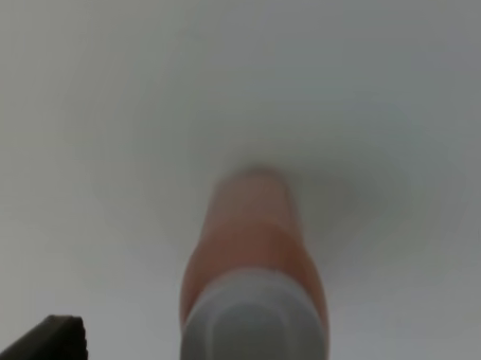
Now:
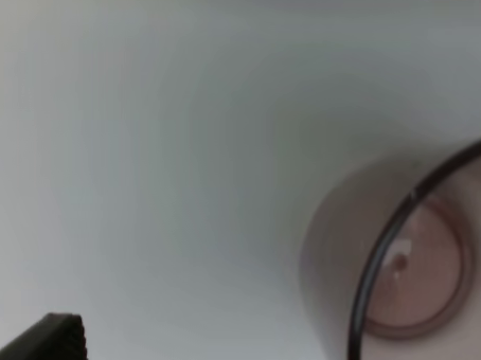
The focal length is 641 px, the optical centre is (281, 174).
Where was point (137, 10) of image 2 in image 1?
out of view
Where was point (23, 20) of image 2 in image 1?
out of view
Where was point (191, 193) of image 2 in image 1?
out of view
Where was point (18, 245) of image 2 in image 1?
out of view
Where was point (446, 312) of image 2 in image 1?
out of view
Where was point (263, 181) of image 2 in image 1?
out of view
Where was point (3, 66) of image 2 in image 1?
out of view
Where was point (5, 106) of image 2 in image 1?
out of view
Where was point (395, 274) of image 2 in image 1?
out of view
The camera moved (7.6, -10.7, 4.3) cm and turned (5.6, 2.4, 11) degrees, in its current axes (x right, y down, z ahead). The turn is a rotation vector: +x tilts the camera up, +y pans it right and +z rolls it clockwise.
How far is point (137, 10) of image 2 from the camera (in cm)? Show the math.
In image 1: out of view, so can't triangulate
Depth: about 19.0 cm
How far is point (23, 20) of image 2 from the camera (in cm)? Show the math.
In image 1: out of view, so can't triangulate
Depth: about 18.7 cm
